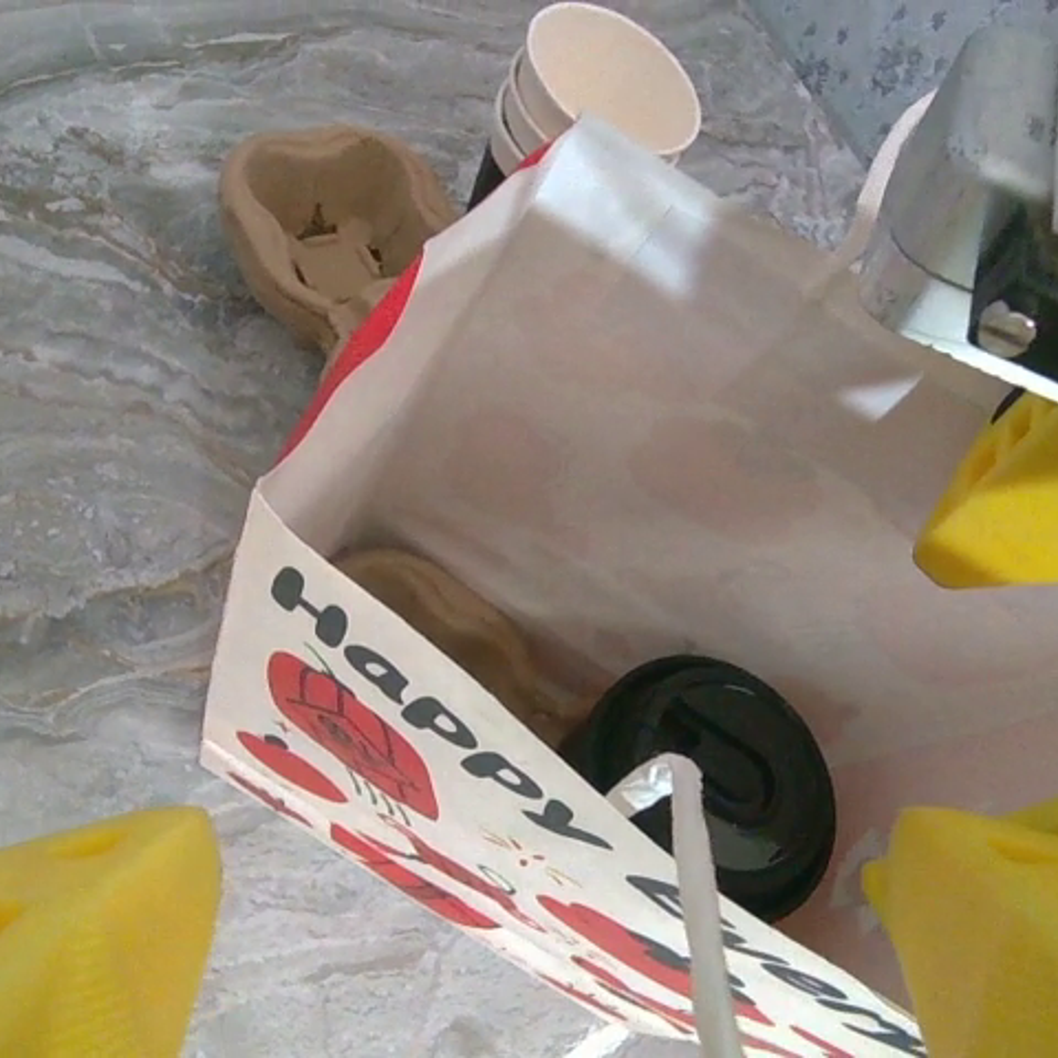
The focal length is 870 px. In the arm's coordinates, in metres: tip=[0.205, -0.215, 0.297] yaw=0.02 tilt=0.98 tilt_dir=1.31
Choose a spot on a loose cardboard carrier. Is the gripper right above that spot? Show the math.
Loose cardboard carrier: at (320, 221)
Spot straight below the gripper: (263, 939)
Gap right in the picture ≈ -0.023 m, ignoring height (the point only appears right of the landing spot because of the viewpoint)
Gap up in the picture ≈ 0.327 m
Picture right, in the arm's axes = (cos(yaw), sin(yaw)) = (cos(0.02), sin(0.02)) = (1.000, 0.020)
Picture up, in the arm's axes = (-sin(yaw), cos(yaw)) = (-0.020, 1.000)
Move = gap right × picture right + gap up × picture up = -0.023 × (1.000, 0.020) + 0.327 × (-0.020, 1.000) = (-0.030, 0.327) m
Target = tip + move = (0.205, -0.215) + (-0.030, 0.327) = (0.175, 0.112) m
Length of the move = √((-0.030)² + 0.327²) = 0.328 m
Lined up (within 0.02 m)? 0.328 ≥ 0.02, so no
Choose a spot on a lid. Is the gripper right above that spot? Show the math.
Lid: at (717, 772)
Spot straight below the gripper: (263, 939)
Gap right in the picture ≈ 0.116 m
Gap up in the picture ≈ 0.046 m
Picture right, in the arm's axes = (cos(yaw), sin(yaw)) = (cos(0.02), sin(0.02)) = (1.000, 0.020)
Picture up, in the arm's axes = (-sin(yaw), cos(yaw)) = (-0.020, 1.000)
Move = gap right × picture right + gap up × picture up = 0.116 × (1.000, 0.020) + 0.046 × (-0.020, 1.000) = (0.115, 0.048) m
Target = tip + move = (0.205, -0.215) + (0.115, 0.048) = (0.320, -0.167) m
Length of the move = √(0.115² + 0.048²) = 0.125 m
Lined up (within 0.02 m)? 0.125 ≥ 0.02, so no
